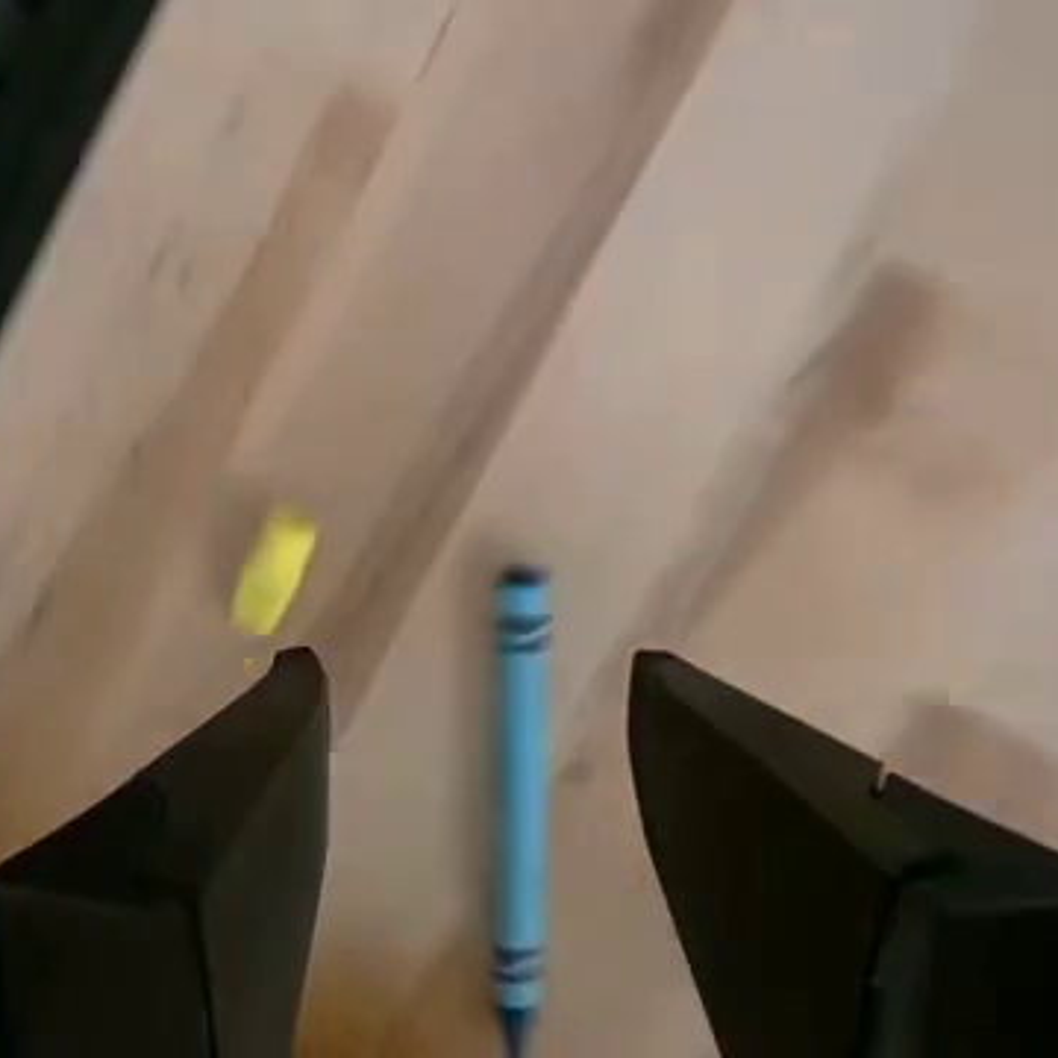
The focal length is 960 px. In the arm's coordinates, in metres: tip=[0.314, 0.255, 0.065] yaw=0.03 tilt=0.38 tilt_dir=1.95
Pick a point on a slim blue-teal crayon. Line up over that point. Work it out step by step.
Slim blue-teal crayon: pixel (524, 777)
Where the gripper would land: (509, 633)
Error right in the picture ≈ 0.002 m
Error up in the picture ≈ -0.026 m
Picture right, in the arm's axes = (cos(yaw), sin(yaw)) = (cos(0.03), sin(0.03)) = (1.000, 0.030)
Picture up, in the arm's axes = (-sin(yaw), cos(yaw)) = (-0.030, 1.000)
Move = error right × picture right + error up × picture up = 0.002 × (1.000, 0.030) + (-0.026) × (-0.030, 1.000) = (0.003, -0.026) m
New position = tip + move = (0.314, 0.255) + (0.003, -0.026) = (0.317, 0.229) m
Distance to move = √(0.003² + (-0.026)²) = 0.026 m
Lined up before moving (within 0.02 m)? 0.026 ≥ 0.02, so no
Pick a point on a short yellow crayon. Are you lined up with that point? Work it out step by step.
Short yellow crayon: pixel (274, 568)
Where the gripper would land: (509, 633)
Error right in the picture ≈ -0.043 m
Error up in the picture ≈ 0.011 m
Picture right, in the arm's axes = (cos(yaw), sin(yaw)) = (cos(0.03), sin(0.03)) = (1.000, 0.030)
Picture up, in the arm's axes = (-sin(yaw), cos(yaw)) = (-0.030, 1.000)
Move = error right × picture right + error up × picture up = -0.043 × (1.000, 0.030) + 0.011 × (-0.030, 1.000) = (-0.043, 0.010) m
New position = tip + move = (0.314, 0.255) + (-0.043, 0.010) = (0.271, 0.265) m
Distance to move = √((-0.043)² + 0.010²) = 0.044 m
Lined up (within 0.02 m)? 0.044 ≥ 0.02, so no
